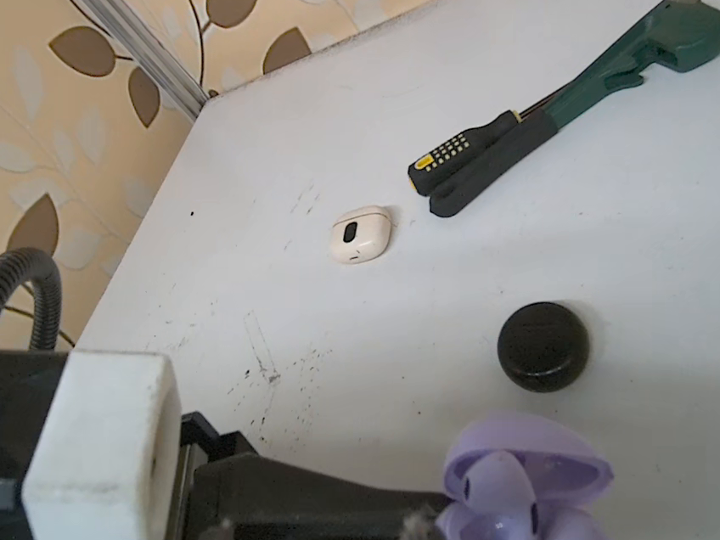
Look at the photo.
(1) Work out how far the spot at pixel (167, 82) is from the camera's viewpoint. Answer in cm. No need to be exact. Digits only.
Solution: 87
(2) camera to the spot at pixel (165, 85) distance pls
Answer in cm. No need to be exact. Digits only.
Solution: 87
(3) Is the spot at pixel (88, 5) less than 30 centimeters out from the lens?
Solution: Nope
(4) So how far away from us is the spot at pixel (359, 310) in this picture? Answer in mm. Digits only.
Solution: 442
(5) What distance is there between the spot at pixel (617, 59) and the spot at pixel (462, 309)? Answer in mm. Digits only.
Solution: 199
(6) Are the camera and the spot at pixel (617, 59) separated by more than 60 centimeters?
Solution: Nope
